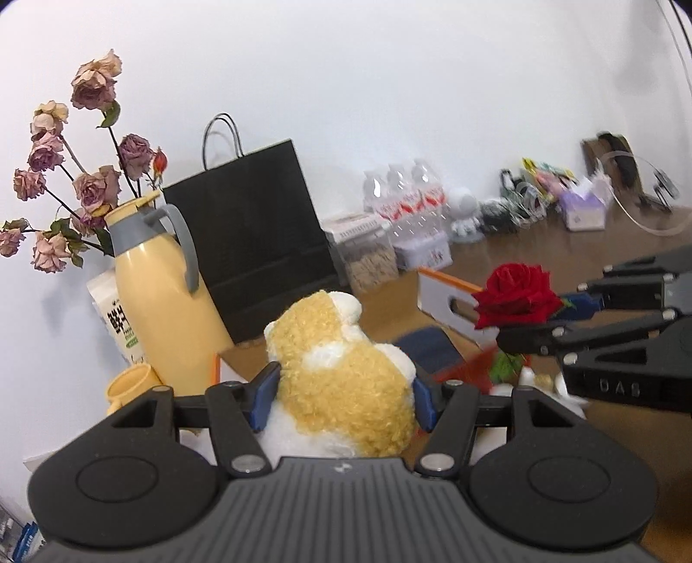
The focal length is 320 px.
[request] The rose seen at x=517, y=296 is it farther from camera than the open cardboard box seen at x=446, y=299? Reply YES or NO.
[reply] NO
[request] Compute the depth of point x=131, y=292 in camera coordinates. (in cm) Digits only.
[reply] 37.5
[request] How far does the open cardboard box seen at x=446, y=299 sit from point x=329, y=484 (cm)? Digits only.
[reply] 40.2
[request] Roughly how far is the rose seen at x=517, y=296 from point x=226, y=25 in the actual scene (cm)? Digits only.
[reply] 76.3
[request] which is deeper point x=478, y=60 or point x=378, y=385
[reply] point x=478, y=60
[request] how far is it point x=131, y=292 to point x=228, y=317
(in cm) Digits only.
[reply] 21.3
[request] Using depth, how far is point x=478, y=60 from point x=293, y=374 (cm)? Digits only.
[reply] 96.5
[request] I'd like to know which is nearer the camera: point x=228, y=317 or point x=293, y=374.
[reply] point x=293, y=374
